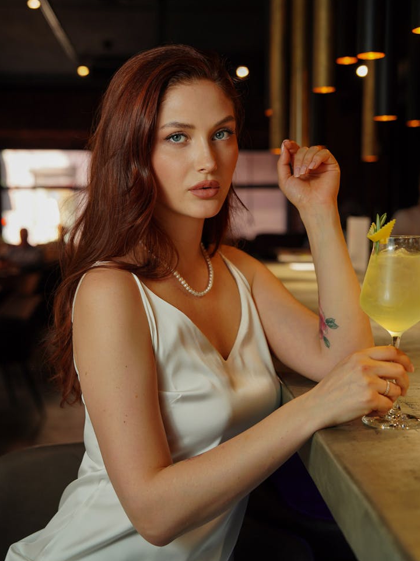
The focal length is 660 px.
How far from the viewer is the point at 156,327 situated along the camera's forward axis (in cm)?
121

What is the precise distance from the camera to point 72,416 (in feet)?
15.3

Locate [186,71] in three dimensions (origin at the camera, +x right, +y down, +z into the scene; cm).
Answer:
(-5, -43, 135)

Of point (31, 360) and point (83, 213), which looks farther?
point (31, 360)

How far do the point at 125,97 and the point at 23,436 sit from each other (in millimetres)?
3323

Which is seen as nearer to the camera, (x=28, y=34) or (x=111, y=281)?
(x=111, y=281)

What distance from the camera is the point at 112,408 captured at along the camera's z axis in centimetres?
106

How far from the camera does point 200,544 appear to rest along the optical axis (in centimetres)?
120

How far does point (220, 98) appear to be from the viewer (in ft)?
4.48

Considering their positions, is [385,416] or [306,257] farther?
[306,257]

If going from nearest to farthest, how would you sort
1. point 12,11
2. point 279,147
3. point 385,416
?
point 385,416 → point 279,147 → point 12,11

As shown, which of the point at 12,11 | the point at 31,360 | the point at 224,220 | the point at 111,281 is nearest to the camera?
the point at 111,281

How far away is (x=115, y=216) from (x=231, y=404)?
0.44 meters

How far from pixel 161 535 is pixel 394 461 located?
15.9 inches

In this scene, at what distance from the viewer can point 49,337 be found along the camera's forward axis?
5.23 feet

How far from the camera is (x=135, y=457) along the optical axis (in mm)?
1032

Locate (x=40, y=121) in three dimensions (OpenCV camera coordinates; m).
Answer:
(-2.95, -2.76, 11.49)

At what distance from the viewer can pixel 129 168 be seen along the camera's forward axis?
4.30 feet

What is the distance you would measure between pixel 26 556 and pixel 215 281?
691 mm

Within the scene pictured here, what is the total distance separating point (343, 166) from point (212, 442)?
35.7 feet

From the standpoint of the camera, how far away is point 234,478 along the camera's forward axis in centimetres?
98

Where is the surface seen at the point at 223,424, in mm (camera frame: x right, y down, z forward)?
(25, 261, 1202)

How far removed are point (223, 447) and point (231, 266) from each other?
667 millimetres
